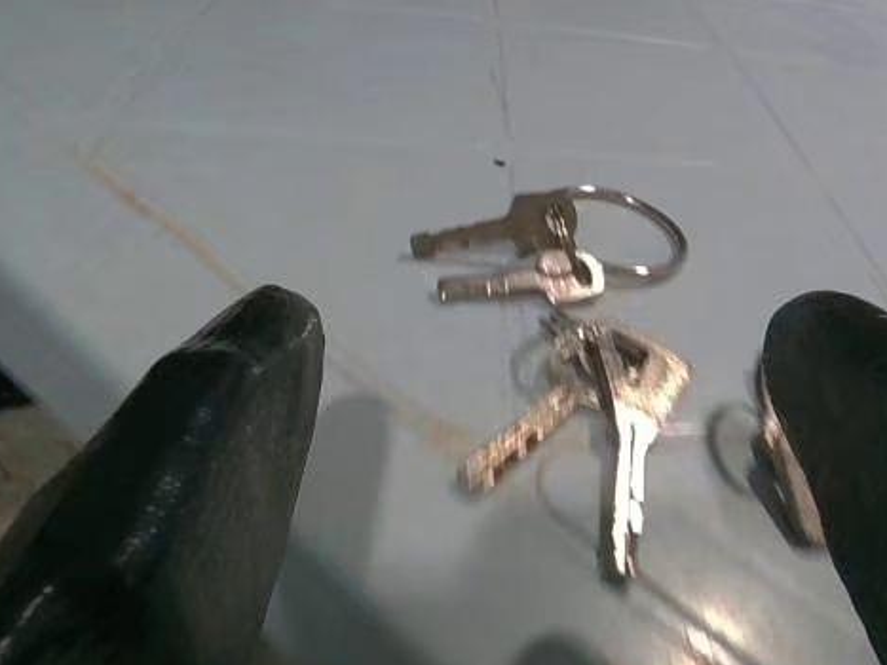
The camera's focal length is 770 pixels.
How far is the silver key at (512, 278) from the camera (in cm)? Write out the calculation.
Actual size ≈ 3.8 cm
Opposite edges: (443, 278), (603, 278)
Apparent size = 603 - 443 = 160 px
Depth = focal length × actual size / apparent size = 770 × 3.8 / 160 = 18.3 cm
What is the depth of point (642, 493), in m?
0.138
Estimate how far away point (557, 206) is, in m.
0.204
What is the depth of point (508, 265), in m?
0.181
